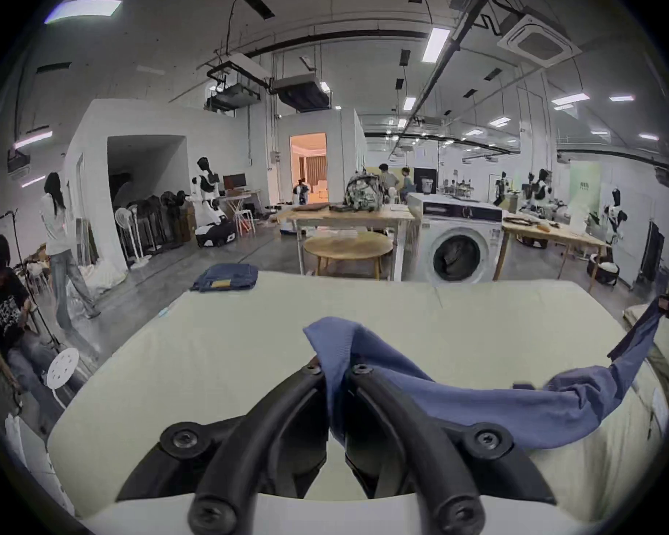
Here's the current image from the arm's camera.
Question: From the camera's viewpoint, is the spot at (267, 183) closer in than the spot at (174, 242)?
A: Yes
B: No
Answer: B

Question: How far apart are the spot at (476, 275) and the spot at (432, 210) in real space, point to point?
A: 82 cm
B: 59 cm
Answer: B

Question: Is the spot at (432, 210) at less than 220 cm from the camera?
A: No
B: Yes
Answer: B

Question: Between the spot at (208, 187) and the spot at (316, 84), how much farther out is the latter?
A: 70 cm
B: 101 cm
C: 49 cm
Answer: A

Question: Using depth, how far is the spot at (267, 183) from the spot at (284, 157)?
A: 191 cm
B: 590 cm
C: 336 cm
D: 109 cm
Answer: D

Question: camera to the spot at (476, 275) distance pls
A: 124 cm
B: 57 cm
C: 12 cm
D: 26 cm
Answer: A

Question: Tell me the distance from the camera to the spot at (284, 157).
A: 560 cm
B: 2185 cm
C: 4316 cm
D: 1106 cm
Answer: A

